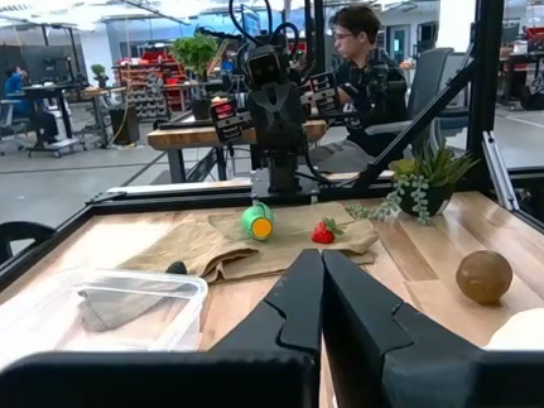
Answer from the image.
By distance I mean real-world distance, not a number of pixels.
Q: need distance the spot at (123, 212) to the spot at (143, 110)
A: Approximately 447.8 centimetres.
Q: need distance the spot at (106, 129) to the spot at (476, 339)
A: Approximately 551.9 centimetres.
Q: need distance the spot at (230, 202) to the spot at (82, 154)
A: Approximately 523.6 centimetres.
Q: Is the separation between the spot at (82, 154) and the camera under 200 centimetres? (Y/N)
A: N.
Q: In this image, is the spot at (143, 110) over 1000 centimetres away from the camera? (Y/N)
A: N.
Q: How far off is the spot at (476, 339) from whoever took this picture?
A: Approximately 37.1 centimetres.
